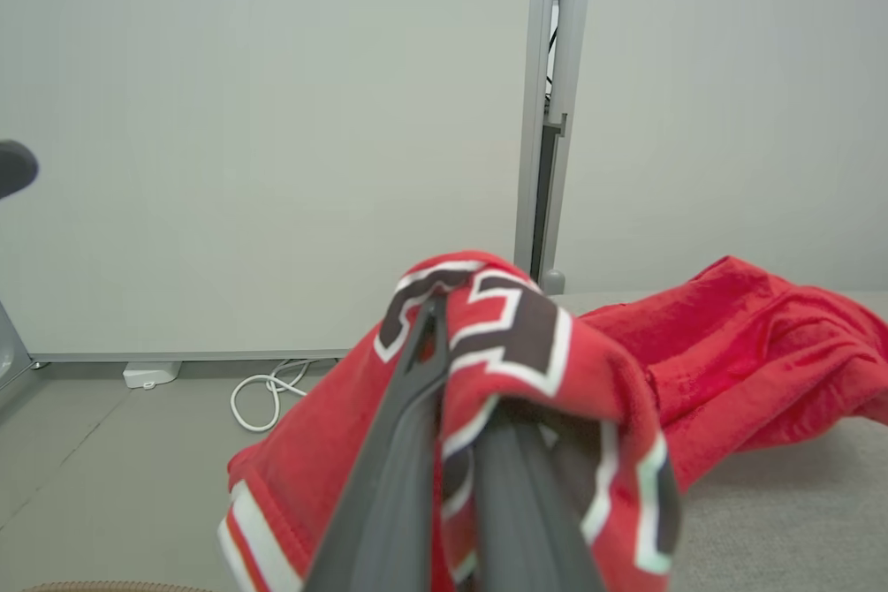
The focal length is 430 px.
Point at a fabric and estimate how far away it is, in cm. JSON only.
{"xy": [703, 340], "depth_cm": 24.1}
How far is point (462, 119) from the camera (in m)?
0.641
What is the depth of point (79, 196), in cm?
68.0
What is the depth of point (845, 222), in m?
0.716
